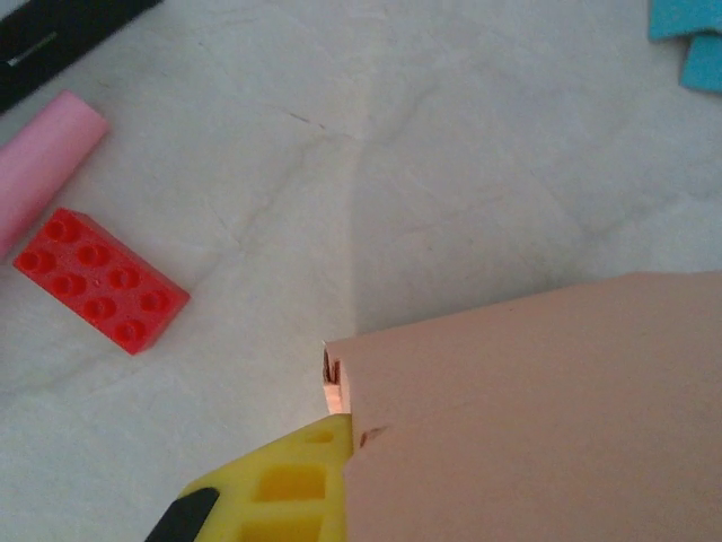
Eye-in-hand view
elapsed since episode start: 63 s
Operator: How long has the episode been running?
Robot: It has been running for 63 s.
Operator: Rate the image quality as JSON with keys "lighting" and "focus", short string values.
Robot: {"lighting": "dim, a bit uneven", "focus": "slightly soft"}
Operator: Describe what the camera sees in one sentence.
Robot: A pale marbled surface with a red studded toy brick, a pink cylindrical object, a black strip, some teal pieces at the top right corner, and a large brown cardboard-like piece beside a yellow part with a black tip.
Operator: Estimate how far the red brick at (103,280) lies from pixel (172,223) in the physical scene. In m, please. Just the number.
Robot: 0.040
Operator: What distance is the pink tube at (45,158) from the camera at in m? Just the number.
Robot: 0.183
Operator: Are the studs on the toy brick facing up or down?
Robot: Facing up
